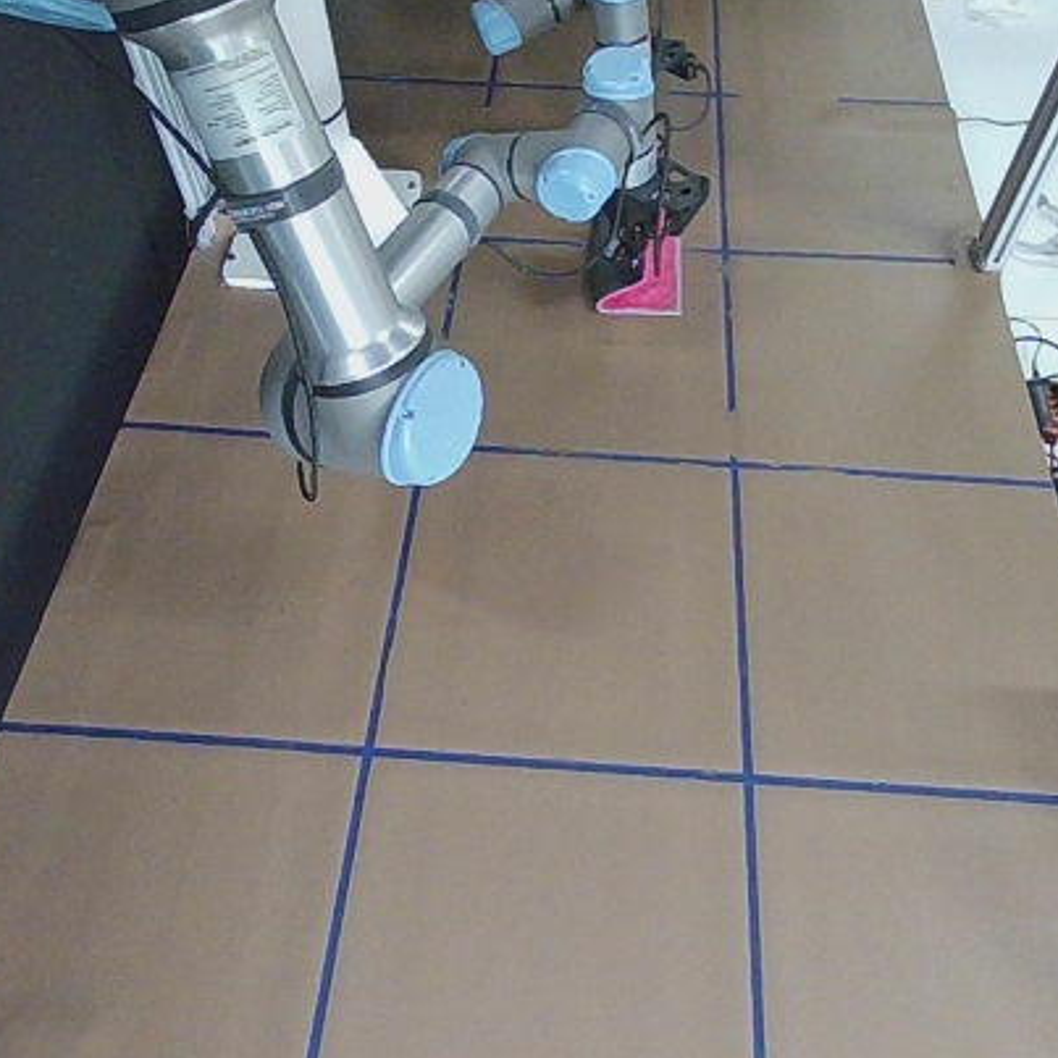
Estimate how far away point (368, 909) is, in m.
0.933
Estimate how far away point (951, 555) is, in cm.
115.9
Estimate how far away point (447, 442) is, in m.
0.829
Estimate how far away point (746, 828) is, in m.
0.977
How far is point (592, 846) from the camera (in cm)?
96.5
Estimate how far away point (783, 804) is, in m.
0.988
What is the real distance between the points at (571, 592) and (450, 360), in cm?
41.2
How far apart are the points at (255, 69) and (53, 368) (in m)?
0.780
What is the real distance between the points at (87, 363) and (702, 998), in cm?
112.7
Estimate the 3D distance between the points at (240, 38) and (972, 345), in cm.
107.1
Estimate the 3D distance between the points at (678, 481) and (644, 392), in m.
0.151
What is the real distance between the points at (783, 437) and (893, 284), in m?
0.347
